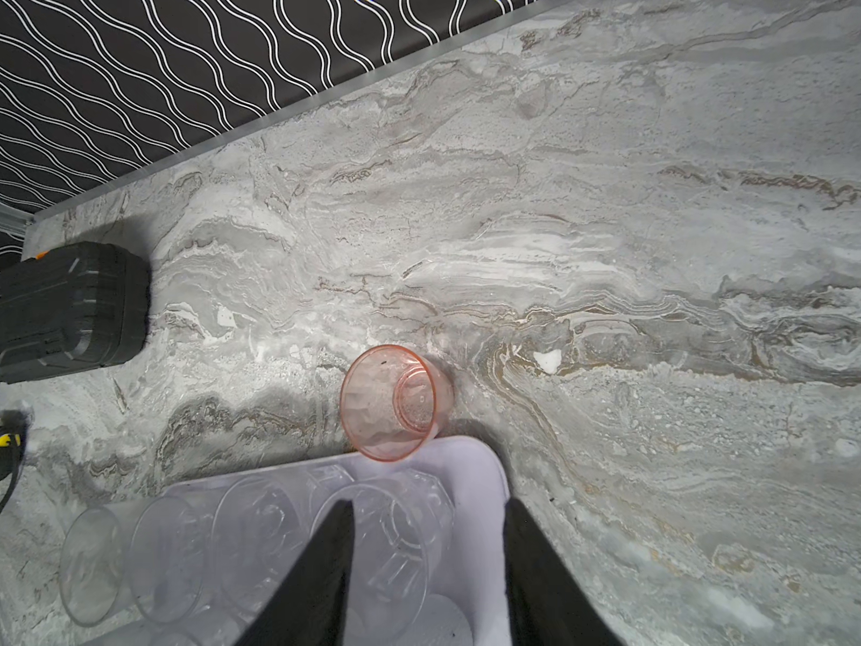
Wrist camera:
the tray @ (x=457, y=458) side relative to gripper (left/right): right
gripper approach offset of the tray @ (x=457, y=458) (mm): 155
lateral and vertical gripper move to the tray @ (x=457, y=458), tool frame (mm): right: 20, down: 141
